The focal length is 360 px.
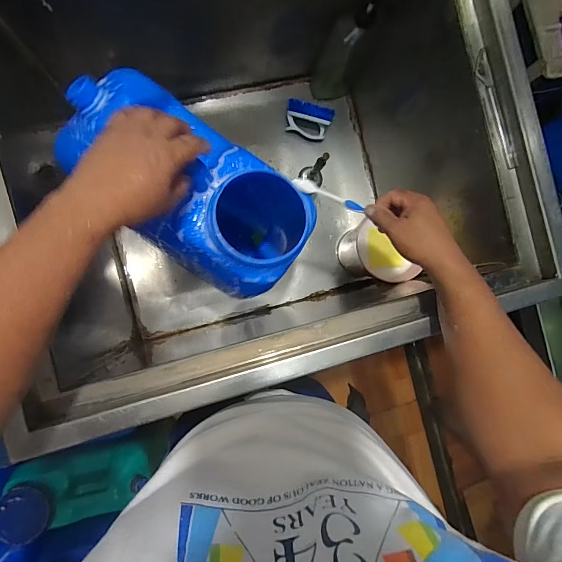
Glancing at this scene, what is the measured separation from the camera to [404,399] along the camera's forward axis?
1.444 meters

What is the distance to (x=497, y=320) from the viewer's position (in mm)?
359

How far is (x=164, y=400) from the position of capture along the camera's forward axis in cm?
40.1

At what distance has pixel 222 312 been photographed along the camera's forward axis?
841mm

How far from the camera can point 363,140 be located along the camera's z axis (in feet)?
2.980

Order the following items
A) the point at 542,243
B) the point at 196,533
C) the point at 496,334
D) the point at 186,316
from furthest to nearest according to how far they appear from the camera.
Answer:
the point at 186,316, the point at 542,243, the point at 496,334, the point at 196,533

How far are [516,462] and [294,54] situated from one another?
2.903 ft

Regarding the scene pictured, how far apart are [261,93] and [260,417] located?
772 mm

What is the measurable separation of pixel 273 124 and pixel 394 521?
0.823 metres

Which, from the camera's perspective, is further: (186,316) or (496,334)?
(186,316)

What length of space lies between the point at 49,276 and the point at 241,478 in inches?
8.74

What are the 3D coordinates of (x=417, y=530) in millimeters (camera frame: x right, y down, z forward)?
(88, 159, 228)

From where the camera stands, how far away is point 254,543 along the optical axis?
0.238m

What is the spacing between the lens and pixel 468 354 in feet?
1.196

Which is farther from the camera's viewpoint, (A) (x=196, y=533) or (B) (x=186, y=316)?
(B) (x=186, y=316)

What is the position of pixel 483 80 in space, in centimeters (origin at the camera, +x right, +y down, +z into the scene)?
(28.5, -28.2, 50.1)

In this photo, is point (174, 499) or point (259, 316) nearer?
point (174, 499)

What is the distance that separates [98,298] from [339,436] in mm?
664

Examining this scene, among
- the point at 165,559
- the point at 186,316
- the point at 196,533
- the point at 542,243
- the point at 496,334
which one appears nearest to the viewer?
the point at 165,559

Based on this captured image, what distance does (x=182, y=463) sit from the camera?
0.315 m

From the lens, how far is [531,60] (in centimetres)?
62.2

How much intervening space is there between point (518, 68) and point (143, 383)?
0.632 m

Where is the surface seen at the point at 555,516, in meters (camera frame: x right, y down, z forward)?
(0.189, 0.162, 0.246)
